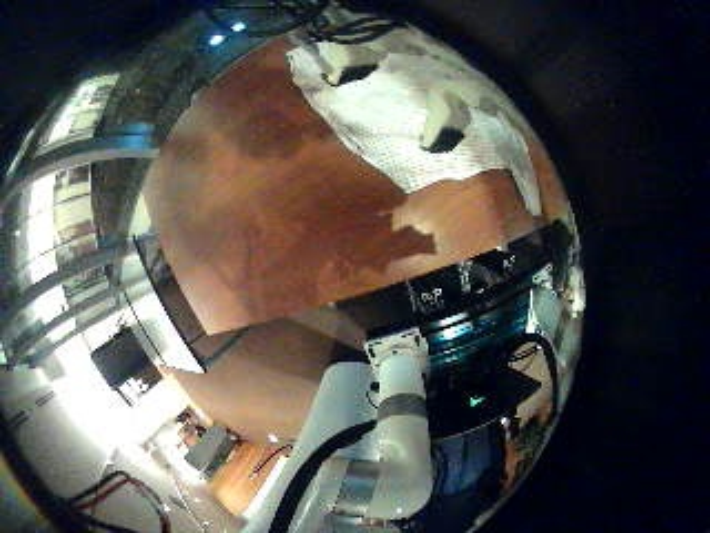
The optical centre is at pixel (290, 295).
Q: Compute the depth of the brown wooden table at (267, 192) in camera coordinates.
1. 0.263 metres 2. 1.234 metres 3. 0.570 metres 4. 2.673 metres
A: 1. 0.263 metres
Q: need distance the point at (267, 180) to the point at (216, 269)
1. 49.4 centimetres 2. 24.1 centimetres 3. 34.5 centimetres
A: 2. 24.1 centimetres
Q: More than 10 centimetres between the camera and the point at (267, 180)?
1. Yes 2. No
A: 1. Yes
